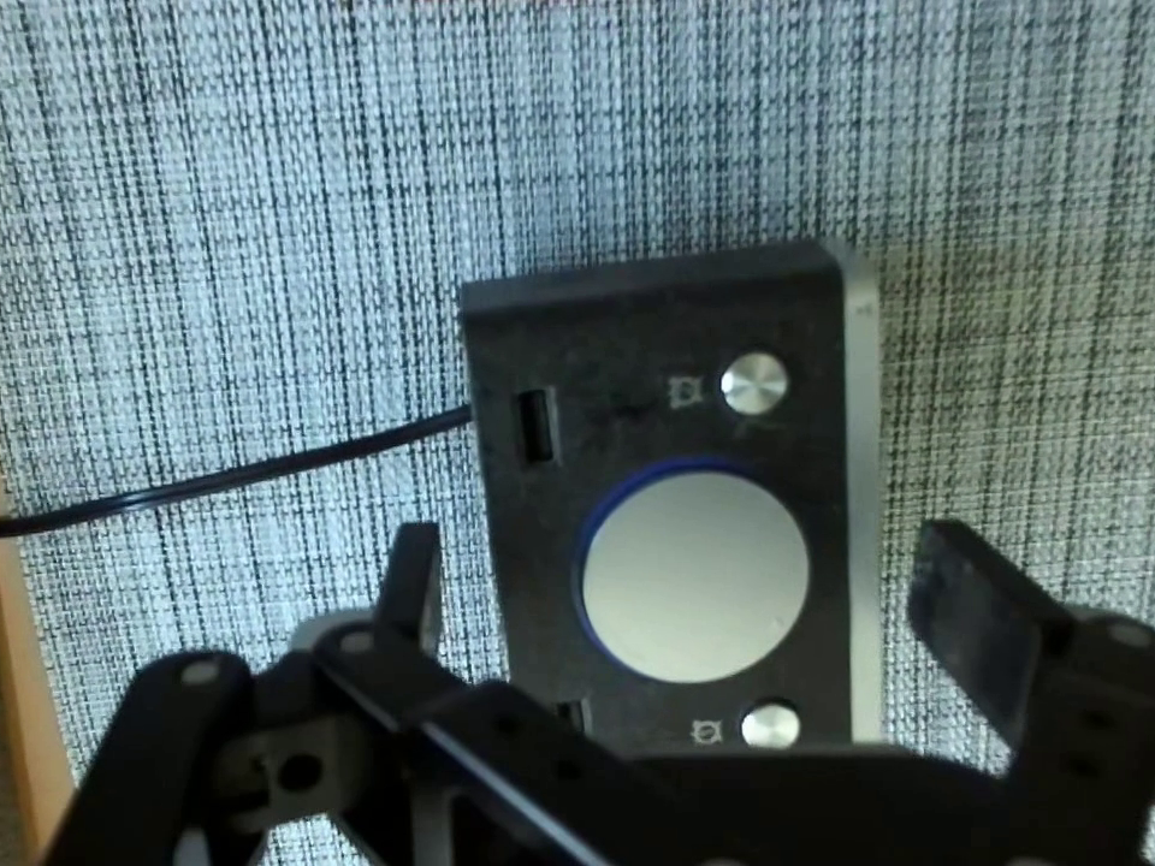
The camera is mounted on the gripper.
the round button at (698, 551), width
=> 3.7 cm
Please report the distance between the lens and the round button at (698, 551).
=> 14.3 cm
